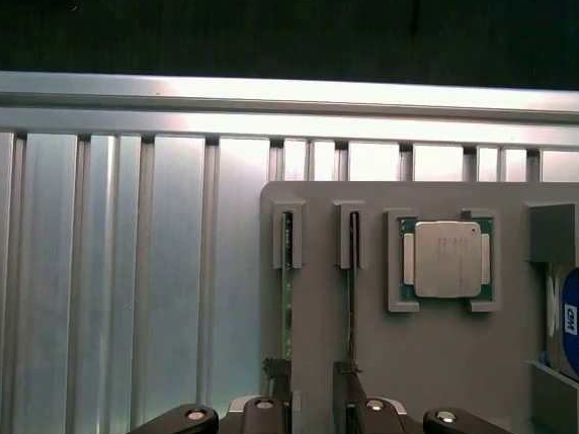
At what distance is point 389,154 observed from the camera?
245 mm

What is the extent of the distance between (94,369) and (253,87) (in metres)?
0.20

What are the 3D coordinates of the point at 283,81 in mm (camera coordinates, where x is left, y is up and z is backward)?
(3, 84, -247)

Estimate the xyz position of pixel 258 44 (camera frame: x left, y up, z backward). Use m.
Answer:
(0.084, 0.474, -1.089)

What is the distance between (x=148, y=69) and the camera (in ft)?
3.55

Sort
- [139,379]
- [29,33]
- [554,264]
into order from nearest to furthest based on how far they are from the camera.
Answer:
[554,264]
[139,379]
[29,33]

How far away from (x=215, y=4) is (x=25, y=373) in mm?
1095

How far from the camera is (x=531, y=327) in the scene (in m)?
0.23

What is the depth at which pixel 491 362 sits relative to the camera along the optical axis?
233 millimetres

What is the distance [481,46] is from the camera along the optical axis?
1.10 m

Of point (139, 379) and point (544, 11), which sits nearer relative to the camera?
point (139, 379)

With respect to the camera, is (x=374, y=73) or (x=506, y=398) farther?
(x=374, y=73)

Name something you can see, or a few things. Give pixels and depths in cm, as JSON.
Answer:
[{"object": "processor chip", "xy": [445, 258], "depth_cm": 22.1}, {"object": "grey holder", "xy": [426, 374], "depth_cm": 23.2}, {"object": "table", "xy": [121, 273], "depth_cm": 24.3}]

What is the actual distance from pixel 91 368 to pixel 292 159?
0.18 meters

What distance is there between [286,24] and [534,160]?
99.1 centimetres

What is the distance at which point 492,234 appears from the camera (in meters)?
0.22

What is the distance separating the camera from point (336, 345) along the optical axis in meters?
0.23

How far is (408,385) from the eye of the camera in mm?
232
